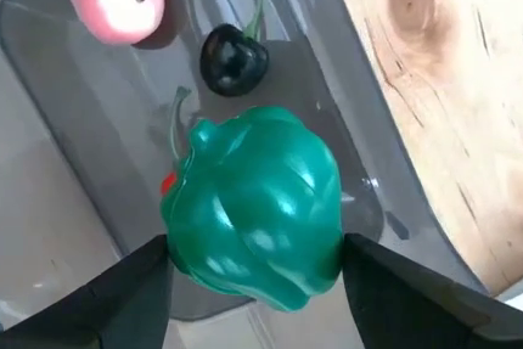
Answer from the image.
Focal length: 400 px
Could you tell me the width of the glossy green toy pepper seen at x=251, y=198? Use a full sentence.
From the image, the width of the glossy green toy pepper seen at x=251, y=198 is estimated at 0.045 m.
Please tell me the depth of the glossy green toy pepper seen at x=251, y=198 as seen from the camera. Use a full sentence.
The distance from the camera to the glossy green toy pepper seen at x=251, y=198 is 0.088 m.
